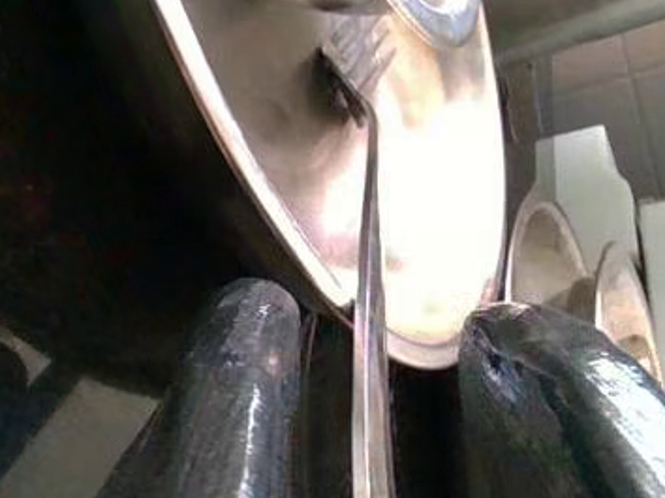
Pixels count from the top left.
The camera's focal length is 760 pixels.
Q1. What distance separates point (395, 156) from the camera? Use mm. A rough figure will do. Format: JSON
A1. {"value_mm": 224}

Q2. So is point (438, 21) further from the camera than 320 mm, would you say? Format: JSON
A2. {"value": false}

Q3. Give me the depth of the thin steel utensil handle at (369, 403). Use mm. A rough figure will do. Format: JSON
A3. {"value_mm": 132}

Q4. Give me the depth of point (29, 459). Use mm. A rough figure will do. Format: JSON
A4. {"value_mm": 103}

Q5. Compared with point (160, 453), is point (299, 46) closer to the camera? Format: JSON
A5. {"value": false}

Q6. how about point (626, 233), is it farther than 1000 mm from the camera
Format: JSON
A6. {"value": false}

